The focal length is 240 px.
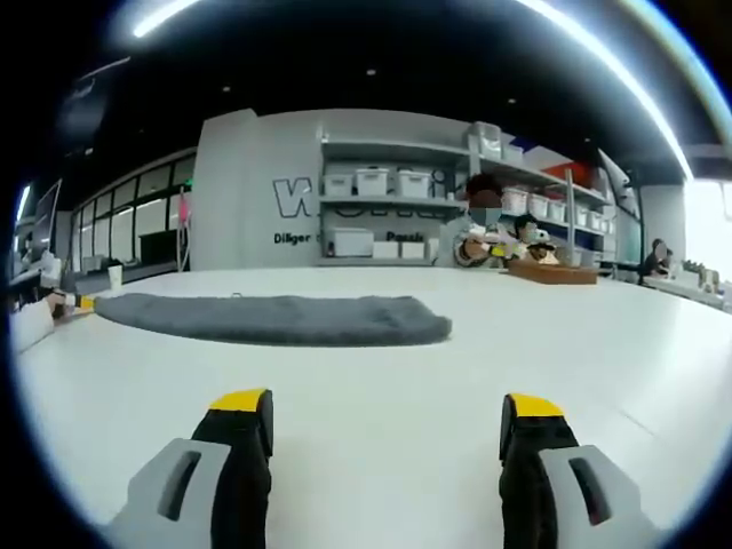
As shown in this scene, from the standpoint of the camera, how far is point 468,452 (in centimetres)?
11.0

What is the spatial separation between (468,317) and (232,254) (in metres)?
2.867

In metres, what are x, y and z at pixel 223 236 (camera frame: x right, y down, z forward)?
(-1.855, -0.591, 2.394)

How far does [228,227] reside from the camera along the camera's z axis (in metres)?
2.391

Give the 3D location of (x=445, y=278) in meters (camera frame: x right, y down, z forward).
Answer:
(0.205, -0.024, 0.744)

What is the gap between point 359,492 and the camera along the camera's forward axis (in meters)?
0.086

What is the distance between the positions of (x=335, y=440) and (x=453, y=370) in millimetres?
129

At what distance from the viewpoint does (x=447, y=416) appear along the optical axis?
0.477 ft

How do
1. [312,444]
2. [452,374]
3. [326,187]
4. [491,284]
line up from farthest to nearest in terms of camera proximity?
1. [326,187]
2. [491,284]
3. [452,374]
4. [312,444]

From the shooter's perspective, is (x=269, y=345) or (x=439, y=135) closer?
(x=269, y=345)

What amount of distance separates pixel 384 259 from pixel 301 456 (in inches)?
86.86

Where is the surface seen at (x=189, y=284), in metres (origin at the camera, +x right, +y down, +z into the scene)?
(-0.627, -0.006, 0.614)

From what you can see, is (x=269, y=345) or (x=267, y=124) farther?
(x=267, y=124)

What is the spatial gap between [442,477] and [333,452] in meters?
0.062

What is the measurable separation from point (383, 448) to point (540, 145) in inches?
173.61

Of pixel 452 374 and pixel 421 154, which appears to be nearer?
pixel 452 374

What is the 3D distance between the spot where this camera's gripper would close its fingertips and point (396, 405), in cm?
4.6

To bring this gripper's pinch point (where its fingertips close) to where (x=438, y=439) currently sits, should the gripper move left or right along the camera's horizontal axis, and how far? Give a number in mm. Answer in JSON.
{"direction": "right", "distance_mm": 24}

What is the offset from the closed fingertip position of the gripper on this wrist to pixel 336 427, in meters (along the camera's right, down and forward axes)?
(-0.039, 0.036, 0.008)

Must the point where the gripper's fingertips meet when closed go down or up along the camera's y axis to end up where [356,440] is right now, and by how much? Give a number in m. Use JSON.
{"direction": "down", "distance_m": 0.038}

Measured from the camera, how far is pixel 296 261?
265.8 centimetres

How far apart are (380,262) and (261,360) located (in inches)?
82.21

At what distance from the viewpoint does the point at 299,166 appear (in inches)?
96.86

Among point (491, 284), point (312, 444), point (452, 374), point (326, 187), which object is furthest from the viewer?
point (326, 187)

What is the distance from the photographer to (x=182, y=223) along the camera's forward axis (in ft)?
6.685

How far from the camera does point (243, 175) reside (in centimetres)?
231.4

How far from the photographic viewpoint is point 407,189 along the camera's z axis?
2040mm
